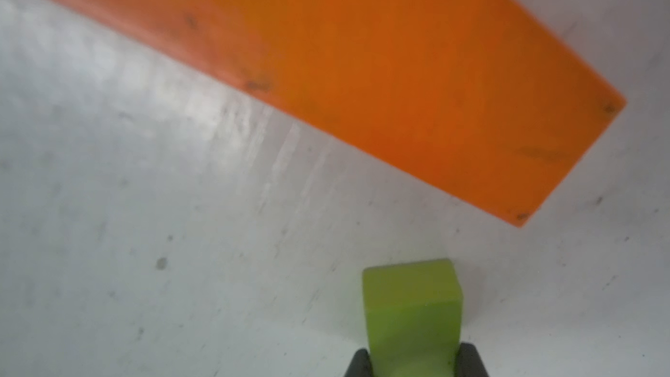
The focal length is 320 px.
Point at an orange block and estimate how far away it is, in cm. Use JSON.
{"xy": [475, 107], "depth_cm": 5.5}
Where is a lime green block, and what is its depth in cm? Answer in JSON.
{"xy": [411, 294], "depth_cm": 7.8}
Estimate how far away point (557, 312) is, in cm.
10.5
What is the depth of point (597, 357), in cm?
12.5
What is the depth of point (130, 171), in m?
0.060
